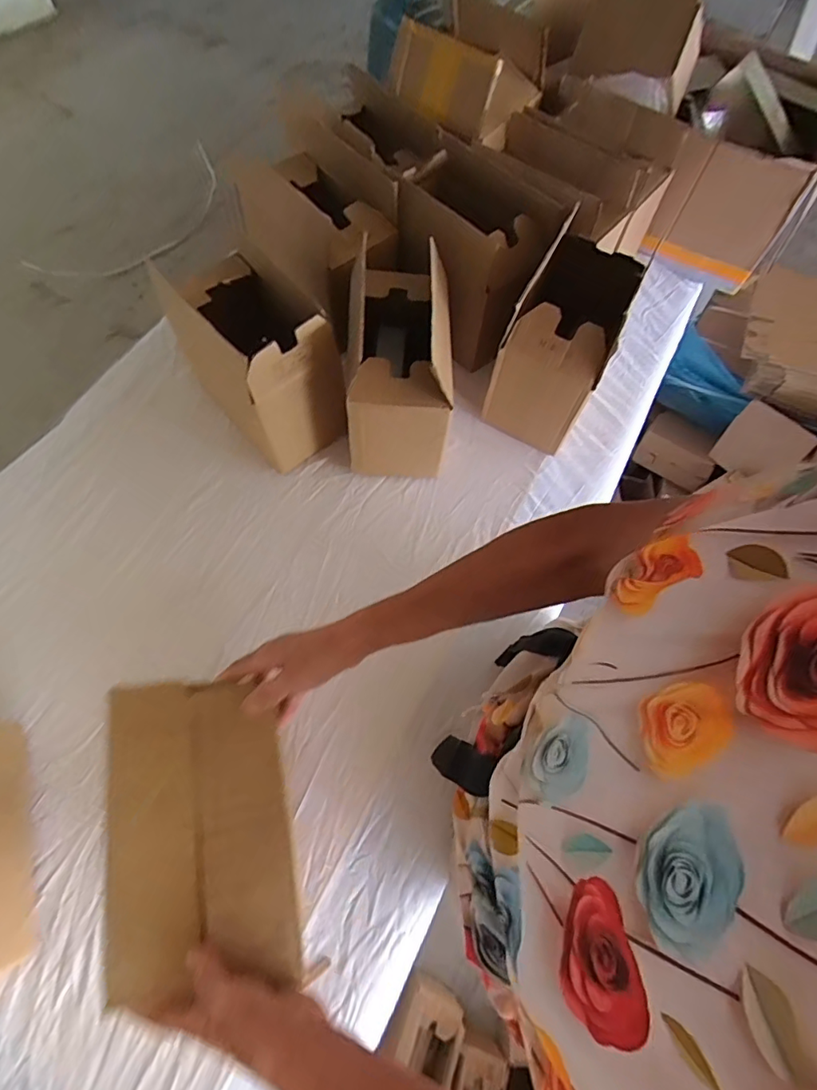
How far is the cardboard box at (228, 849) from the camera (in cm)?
41.7
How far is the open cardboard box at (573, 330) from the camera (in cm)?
76.2
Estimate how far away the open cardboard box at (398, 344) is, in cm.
72.2
